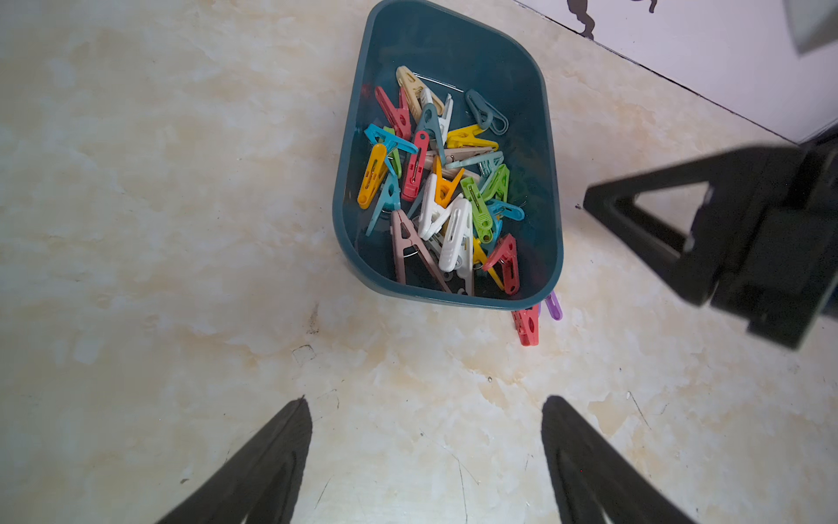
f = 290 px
If I want the fingers aimed exactly at the dark teal storage box at [417, 35], how do I shift them without going forward? [millimeters] Number only. Positive means right and down.
-3, -135

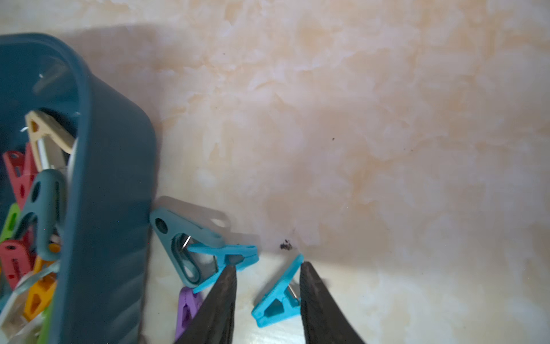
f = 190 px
If I want the fingers aimed exactly at the purple clothespin at [190, 302], how do I shift them without going forward? [millimeters] Number only. Use signs: + is right and down.
-55, 47

